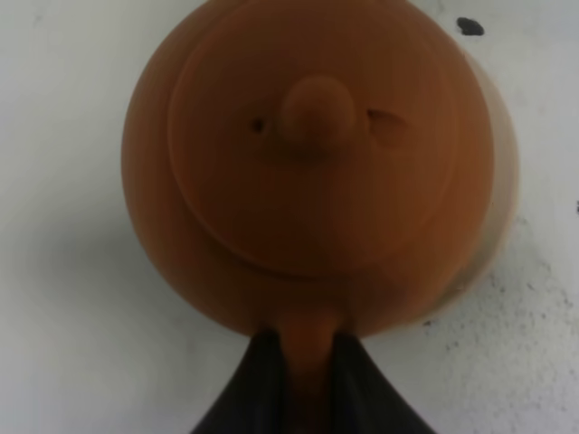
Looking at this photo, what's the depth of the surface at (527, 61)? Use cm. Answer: 15.6 cm
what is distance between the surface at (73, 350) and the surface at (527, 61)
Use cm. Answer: 15.0 cm
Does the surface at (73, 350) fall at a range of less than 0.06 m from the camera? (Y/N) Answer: N
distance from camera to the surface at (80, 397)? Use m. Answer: 0.151 m
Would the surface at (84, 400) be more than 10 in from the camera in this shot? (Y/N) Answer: N
